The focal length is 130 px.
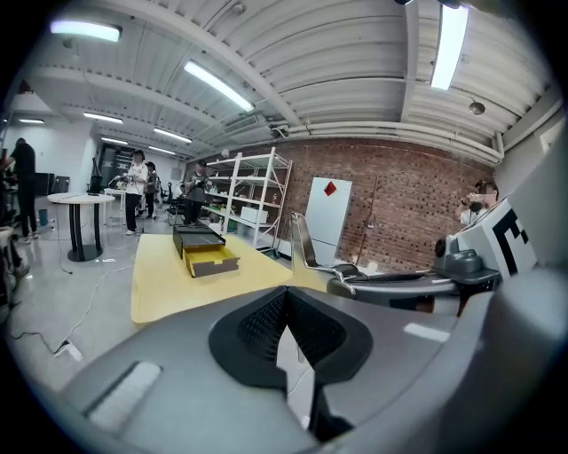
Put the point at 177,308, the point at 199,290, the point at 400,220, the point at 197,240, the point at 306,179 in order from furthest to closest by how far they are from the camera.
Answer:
the point at 306,179 → the point at 400,220 → the point at 197,240 → the point at 199,290 → the point at 177,308

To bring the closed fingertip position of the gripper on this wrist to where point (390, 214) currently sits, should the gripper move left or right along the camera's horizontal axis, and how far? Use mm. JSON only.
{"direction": "right", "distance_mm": 4375}

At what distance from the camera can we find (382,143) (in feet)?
16.566

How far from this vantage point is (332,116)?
566.7 cm

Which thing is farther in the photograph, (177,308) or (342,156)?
(342,156)

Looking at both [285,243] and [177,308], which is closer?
[177,308]

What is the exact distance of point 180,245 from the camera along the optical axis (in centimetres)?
124.6

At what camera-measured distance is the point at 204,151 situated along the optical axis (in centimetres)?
1262.9

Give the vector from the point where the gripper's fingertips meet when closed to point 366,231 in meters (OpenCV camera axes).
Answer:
(2.775, 0.210, 4.419)

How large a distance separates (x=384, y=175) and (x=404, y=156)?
1365 mm

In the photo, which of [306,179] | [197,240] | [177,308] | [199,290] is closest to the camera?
[177,308]

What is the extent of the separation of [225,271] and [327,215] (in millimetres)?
4182

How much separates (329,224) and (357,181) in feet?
9.340

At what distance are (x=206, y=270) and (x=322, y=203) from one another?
4.471 meters

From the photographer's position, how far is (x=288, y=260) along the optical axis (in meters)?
7.432

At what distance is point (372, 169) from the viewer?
539.1 centimetres

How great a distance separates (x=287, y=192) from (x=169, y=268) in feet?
23.420

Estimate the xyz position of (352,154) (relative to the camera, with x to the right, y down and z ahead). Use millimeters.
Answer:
(3072, -3463, 5797)

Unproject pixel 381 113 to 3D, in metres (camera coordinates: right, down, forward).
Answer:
(4.162, -5.102, 4.338)

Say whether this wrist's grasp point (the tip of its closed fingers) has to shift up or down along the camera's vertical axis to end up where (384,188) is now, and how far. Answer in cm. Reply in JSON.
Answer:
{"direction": "up", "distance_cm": 168.6}

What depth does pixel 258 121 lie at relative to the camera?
6.495 meters

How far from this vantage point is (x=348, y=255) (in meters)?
6.011

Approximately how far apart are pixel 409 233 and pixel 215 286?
6845 millimetres

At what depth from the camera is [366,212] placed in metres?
5.607

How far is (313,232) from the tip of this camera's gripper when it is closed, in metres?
5.085

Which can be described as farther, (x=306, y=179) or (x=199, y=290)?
(x=306, y=179)

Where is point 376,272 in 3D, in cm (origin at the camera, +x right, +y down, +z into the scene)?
(397.4, 221.6, 533.6)
